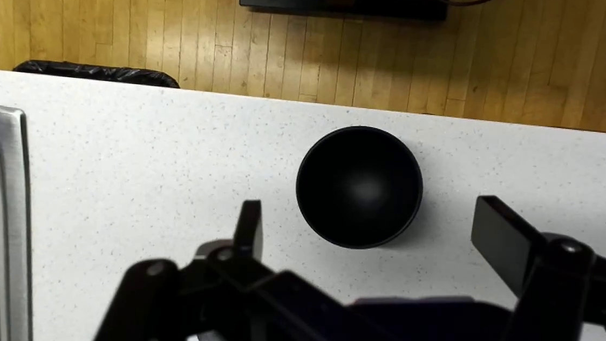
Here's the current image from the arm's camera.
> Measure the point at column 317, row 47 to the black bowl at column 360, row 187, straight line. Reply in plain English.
About 92.7 centimeters.
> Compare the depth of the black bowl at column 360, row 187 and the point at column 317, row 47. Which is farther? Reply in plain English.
The point at column 317, row 47 is farther.
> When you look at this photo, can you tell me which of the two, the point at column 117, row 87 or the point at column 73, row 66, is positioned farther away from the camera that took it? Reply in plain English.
The more distant is the point at column 73, row 66.
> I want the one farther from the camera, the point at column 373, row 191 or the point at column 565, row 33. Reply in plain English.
My answer is the point at column 565, row 33.
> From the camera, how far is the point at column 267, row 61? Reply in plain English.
Close to 129.7 centimeters.
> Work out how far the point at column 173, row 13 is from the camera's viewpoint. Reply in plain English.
About 129.3 centimeters.
